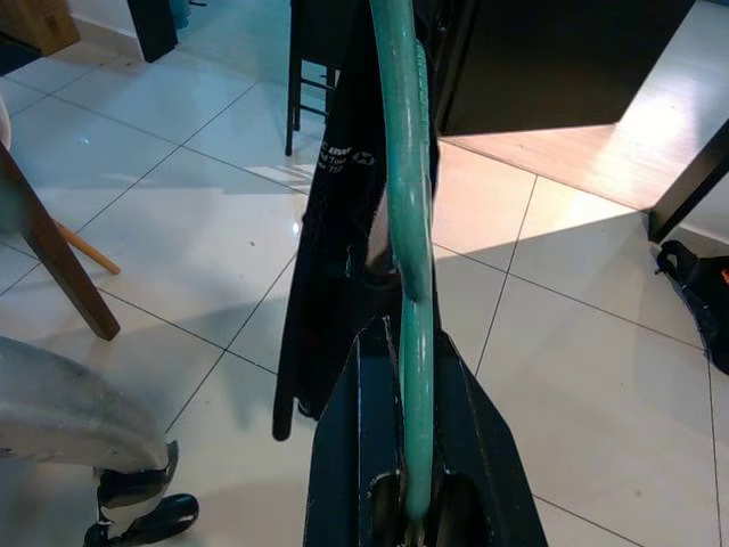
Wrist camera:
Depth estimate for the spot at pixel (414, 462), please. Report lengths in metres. 0.067 m
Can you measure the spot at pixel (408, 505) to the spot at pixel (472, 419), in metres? 0.017 m
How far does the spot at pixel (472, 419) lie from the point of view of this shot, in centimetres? 7.3 cm
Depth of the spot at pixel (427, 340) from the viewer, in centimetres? 7.1 cm
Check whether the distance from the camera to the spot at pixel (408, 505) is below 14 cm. yep
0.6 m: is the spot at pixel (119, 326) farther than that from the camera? yep
